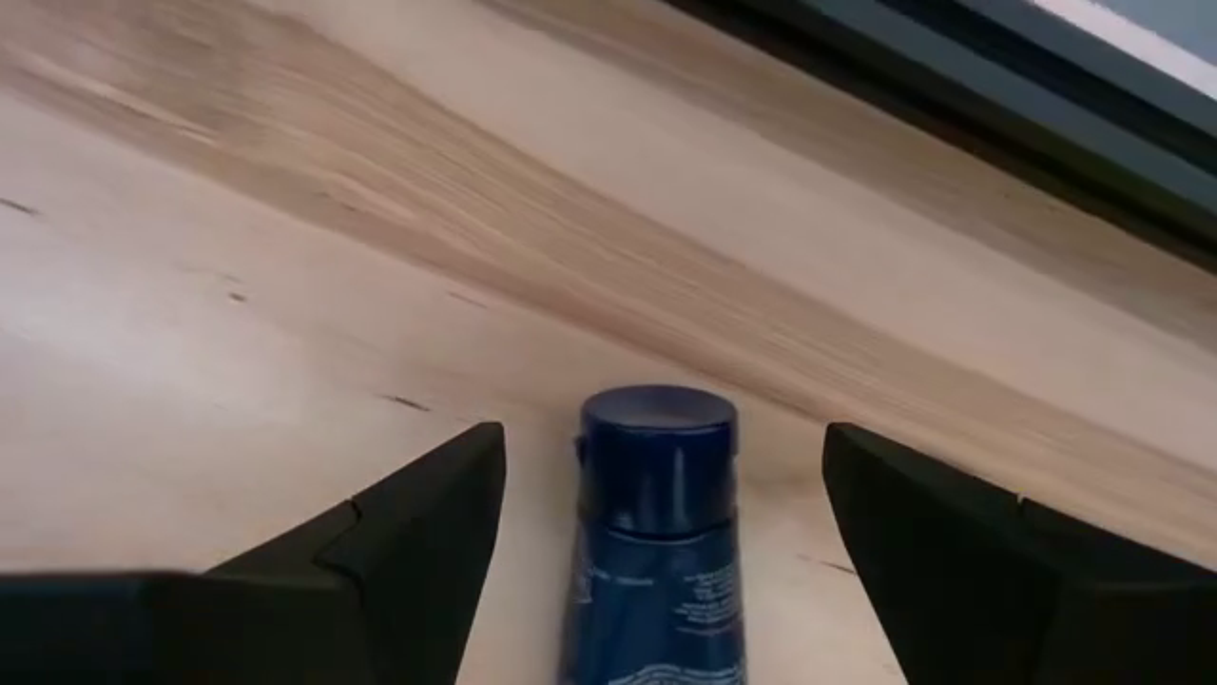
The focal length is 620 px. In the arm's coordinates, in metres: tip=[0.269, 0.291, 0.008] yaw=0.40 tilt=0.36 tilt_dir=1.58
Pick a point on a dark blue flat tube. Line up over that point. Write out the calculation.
Dark blue flat tube: pixel (656, 554)
Where the gripper would land: (670, 455)
Error right in the picture ≈ -0.004 m
Error up in the picture ≈ -0.016 m
Picture right, in the arm's axes = (cos(yaw), sin(yaw)) = (cos(0.40), sin(0.40)) = (0.921, 0.389)
Picture up, in the arm's axes = (-sin(yaw), cos(yaw)) = (-0.389, 0.921)
Move = error right · picture right + error up · picture up = -0.004 · (0.921, 0.389) + (-0.016) · (-0.389, 0.921) = (0.003, -0.016) m
Target = tip + move = (0.269, 0.291) + (0.003, -0.016) = (0.272, 0.275) m
Distance to move = √(0.003² + (-0.016)²) = 0.016 m
Already lined up (within 0.02 m)? 0.016 < 0.02, so yes
